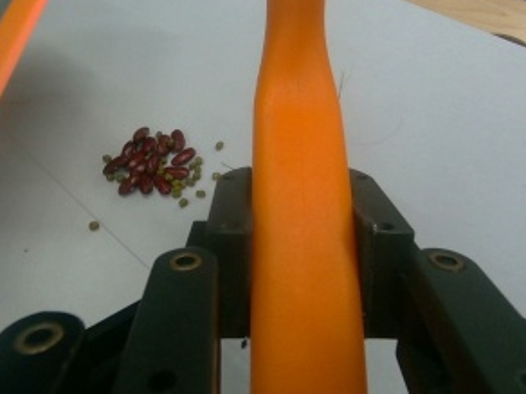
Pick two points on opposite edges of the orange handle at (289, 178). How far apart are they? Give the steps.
Physical size ≈ 2.2 cm
Edge pixels: (254, 178), (348, 178)
Apparent size = 348 - 254 = 94 px
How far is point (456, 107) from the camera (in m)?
0.258
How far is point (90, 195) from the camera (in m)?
0.229
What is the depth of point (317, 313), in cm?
7.4
